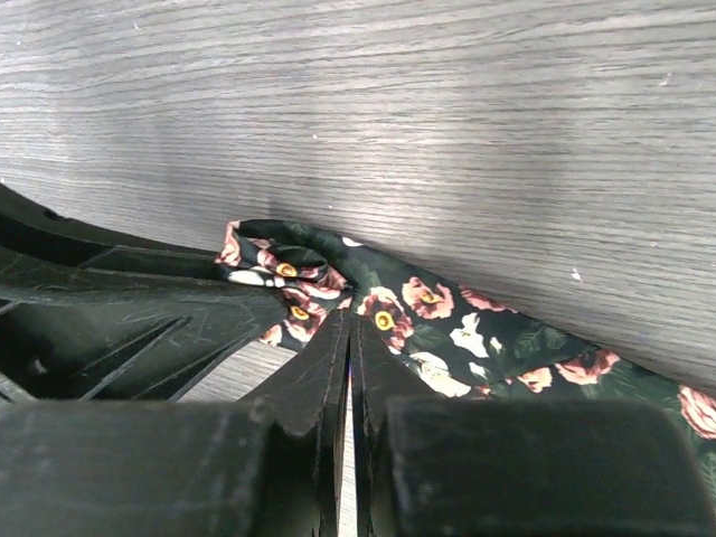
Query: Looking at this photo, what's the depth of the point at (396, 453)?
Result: approx. 1.3 in
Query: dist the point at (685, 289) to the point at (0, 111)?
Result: approx. 13.4 in
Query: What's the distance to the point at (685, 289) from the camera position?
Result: approx. 5.2 in
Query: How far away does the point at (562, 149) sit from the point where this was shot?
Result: approx. 5.3 in
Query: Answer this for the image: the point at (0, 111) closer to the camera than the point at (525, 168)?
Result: no
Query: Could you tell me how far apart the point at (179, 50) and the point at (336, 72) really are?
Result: approx. 2.9 in
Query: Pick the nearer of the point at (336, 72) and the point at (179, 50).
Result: the point at (336, 72)
